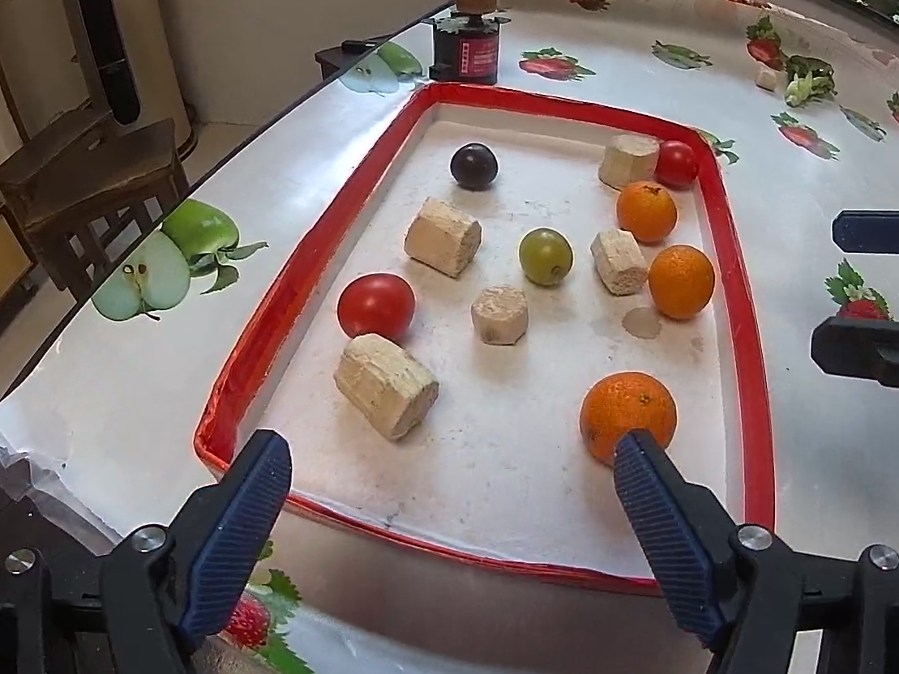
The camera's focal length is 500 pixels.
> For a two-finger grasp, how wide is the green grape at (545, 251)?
2.6 cm.
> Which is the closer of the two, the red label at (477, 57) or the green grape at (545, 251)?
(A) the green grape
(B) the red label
(A)
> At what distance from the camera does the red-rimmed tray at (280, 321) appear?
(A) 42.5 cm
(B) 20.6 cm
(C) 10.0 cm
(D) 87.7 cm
(B)
